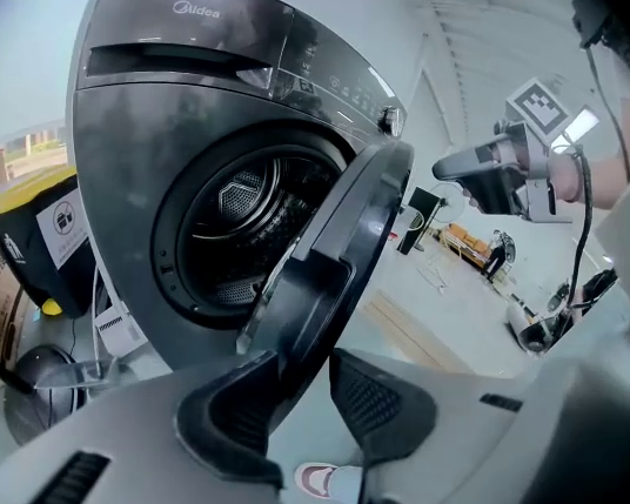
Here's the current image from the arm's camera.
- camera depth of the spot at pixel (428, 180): 3.51 metres
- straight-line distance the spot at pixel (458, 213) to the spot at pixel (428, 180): 1.04 metres
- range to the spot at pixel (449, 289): 2.32 metres
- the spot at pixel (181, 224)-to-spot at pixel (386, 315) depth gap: 0.96 metres
